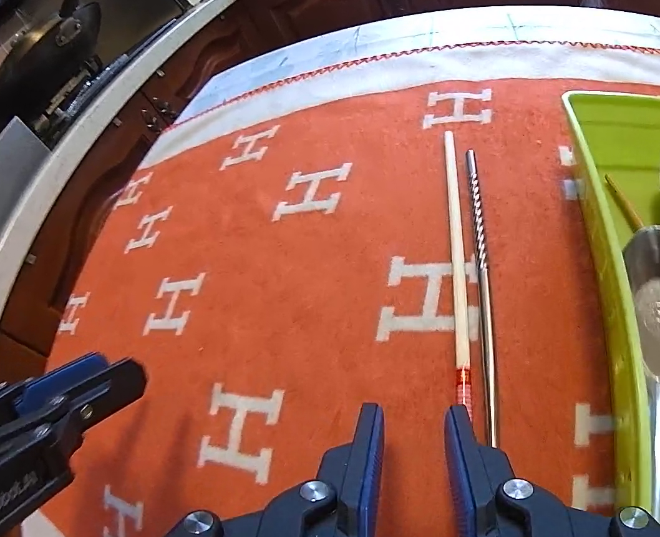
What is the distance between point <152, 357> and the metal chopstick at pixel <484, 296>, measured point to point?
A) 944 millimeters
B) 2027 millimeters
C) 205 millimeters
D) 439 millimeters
C)
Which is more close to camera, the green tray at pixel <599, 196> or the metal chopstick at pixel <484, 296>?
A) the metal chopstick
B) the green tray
B)
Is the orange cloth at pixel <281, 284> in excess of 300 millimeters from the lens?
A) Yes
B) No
B)
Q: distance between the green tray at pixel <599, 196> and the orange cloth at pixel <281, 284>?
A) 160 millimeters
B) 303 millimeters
A)
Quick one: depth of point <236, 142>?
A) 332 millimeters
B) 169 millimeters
A)
